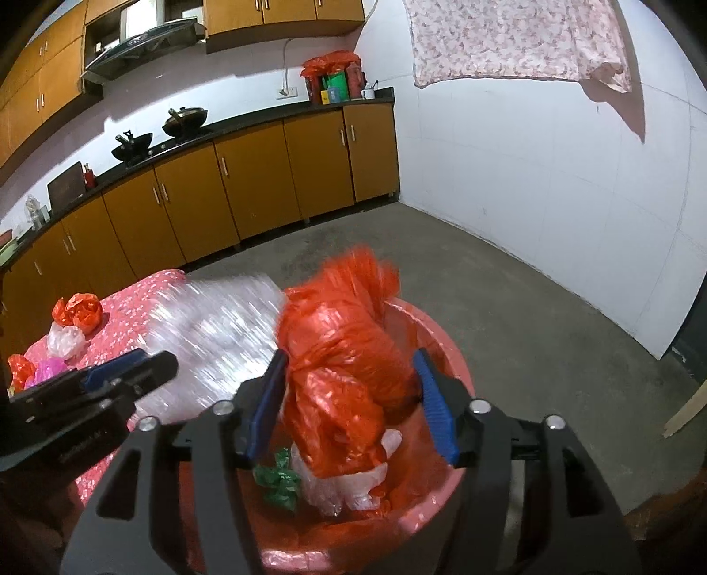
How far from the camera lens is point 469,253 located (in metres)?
1.212

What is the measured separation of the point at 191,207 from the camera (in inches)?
50.43

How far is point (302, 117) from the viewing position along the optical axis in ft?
4.248

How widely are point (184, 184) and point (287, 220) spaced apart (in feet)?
2.197

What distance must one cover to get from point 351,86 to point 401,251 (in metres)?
1.285

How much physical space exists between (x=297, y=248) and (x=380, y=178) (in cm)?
74.0

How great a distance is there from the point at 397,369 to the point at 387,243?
4.336 feet

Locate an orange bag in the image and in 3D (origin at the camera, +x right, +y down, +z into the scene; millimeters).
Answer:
(345, 354), at (-2, 23, 92)

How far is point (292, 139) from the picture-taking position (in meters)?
1.341

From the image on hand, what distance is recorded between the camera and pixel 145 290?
1.133 ft

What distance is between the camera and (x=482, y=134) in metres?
0.992

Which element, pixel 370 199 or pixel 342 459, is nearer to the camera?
pixel 342 459

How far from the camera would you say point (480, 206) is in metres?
1.215

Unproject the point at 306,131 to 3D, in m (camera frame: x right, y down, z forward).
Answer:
(-0.259, -0.894, 1.349)

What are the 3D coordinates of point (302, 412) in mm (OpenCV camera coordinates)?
(-18, 45, 91)

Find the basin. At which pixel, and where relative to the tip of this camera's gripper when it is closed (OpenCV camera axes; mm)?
(446, 350), offset (73, 11, 72)

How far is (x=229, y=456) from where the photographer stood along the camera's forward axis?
5.4 cm

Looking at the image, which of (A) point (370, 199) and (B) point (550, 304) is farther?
(A) point (370, 199)

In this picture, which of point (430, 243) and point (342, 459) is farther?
point (430, 243)
